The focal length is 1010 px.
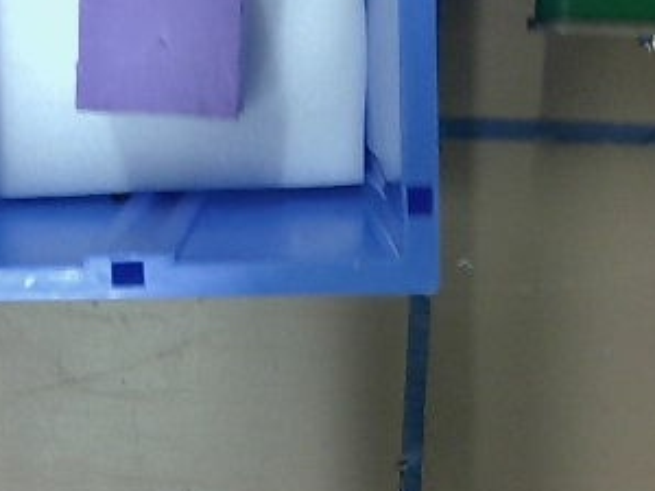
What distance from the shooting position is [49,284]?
31.7cm

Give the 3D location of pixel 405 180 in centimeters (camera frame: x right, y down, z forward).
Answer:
(2.4, -2.1, 32.1)

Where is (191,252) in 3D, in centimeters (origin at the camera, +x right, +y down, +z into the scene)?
(-4.5, 0.2, 33.3)

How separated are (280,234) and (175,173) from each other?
0.249 ft

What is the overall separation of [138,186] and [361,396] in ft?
0.483

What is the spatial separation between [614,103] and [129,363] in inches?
9.84

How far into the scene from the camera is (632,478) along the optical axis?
0.488 m

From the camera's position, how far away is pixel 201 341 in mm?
469

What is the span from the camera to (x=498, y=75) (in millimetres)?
450

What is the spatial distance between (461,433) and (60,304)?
19.6 cm

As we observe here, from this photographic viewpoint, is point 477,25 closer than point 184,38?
No

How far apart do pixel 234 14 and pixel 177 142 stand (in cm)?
7.5

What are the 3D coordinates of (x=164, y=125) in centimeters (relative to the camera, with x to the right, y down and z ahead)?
(-6.7, -4.9, 41.0)

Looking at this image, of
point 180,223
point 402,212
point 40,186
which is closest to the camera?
point 402,212

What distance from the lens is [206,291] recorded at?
1.048 ft

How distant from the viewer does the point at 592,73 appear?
451mm

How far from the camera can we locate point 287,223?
0.374 metres

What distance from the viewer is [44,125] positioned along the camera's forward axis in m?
0.408

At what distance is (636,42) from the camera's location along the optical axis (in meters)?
0.449

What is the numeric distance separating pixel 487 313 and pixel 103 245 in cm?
20.0

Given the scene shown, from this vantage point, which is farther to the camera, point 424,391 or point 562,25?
point 424,391

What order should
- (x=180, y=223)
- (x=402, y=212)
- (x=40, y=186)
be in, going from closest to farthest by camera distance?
(x=402, y=212)
(x=180, y=223)
(x=40, y=186)
